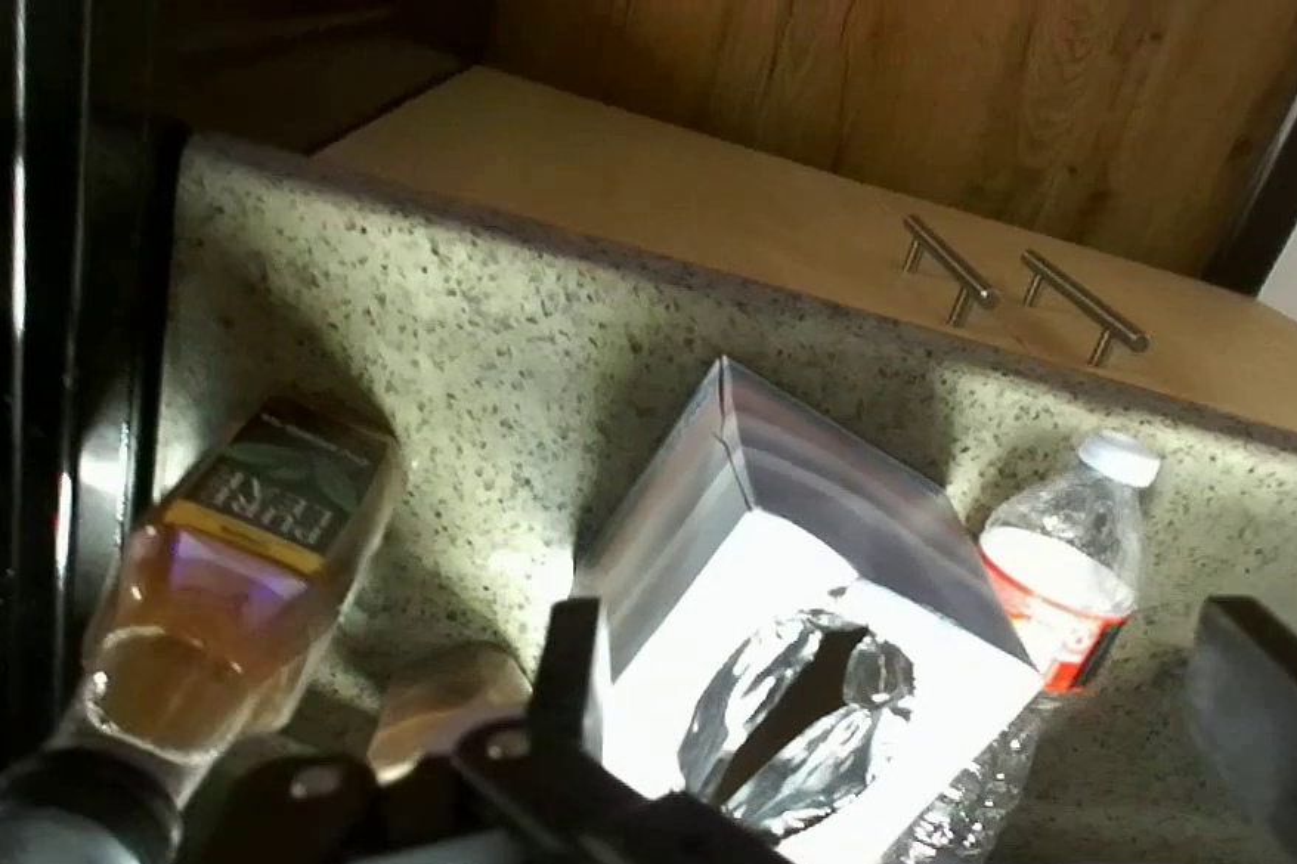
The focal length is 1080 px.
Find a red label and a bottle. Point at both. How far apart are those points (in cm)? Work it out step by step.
Red label: pixel (1068, 637), depth ≈ 40.5 cm
Bottle: pixel (247, 551), depth ≈ 31.1 cm
Gap in the image plane ≈ 26.9 cm
Depth gap = 40.5 − 31.1 = 9.4 cm
Straight-line distance = √(gap in the image plane² + depth gap²) = √(26.9² + 9.4²) = 28.5 cm
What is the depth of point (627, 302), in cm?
40.3
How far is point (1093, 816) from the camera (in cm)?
53.4
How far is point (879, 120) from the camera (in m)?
1.183
